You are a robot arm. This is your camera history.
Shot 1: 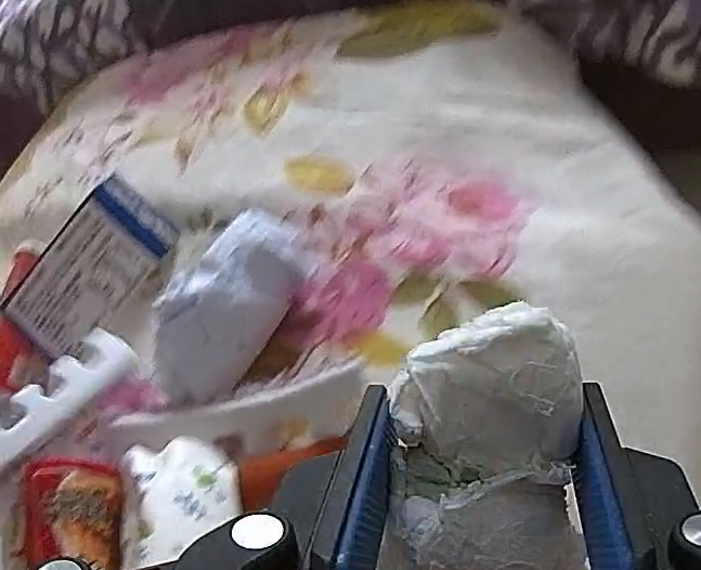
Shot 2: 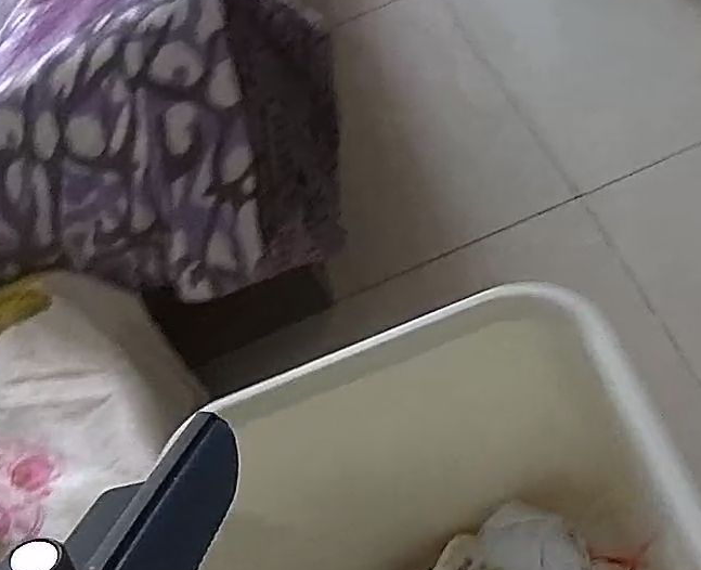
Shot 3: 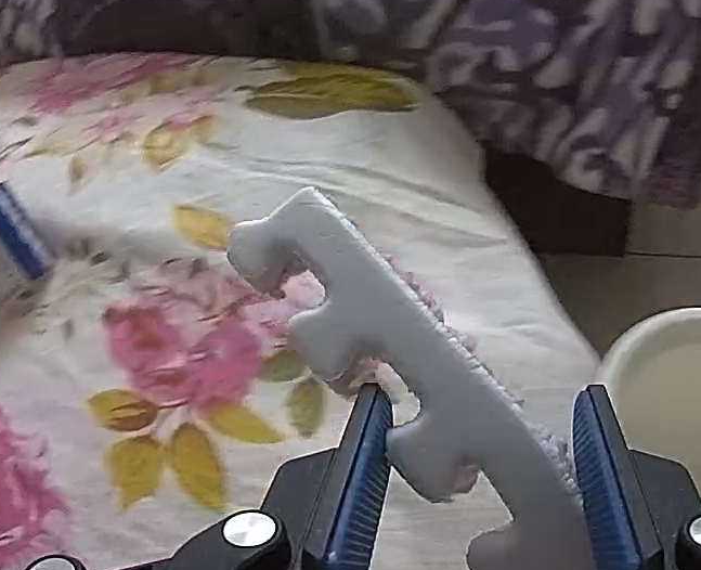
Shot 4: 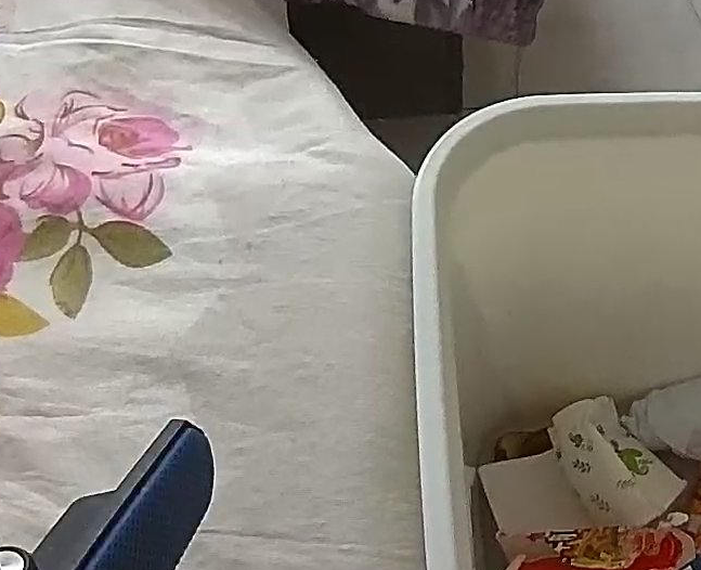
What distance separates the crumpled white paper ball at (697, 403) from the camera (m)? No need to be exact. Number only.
0.33
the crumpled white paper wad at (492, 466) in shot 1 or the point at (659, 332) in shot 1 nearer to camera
crumpled white paper wad at (492, 466) in shot 1
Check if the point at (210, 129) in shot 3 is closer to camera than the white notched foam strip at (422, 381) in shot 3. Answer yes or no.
No
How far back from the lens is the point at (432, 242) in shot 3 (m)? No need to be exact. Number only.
0.32
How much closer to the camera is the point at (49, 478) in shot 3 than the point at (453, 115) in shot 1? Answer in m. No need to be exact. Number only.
0.08
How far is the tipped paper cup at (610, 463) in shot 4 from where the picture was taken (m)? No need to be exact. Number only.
0.31
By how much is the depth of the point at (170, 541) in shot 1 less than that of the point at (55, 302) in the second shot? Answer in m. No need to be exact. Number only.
0.26
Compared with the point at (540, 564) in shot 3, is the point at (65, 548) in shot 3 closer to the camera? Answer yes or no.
No
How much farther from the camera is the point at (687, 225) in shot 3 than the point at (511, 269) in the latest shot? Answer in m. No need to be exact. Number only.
0.35
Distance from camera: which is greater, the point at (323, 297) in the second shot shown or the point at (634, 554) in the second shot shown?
point at (323, 297) in the second shot shown
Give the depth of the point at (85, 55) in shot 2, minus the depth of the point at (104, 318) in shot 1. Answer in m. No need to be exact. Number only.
0.11
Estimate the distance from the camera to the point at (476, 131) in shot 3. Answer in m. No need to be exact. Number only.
0.46
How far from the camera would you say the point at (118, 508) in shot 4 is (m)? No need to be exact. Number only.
0.09
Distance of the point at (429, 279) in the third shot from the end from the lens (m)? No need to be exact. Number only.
0.66
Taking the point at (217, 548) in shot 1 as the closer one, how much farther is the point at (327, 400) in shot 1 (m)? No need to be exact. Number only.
0.17
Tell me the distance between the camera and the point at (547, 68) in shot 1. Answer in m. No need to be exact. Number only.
0.37
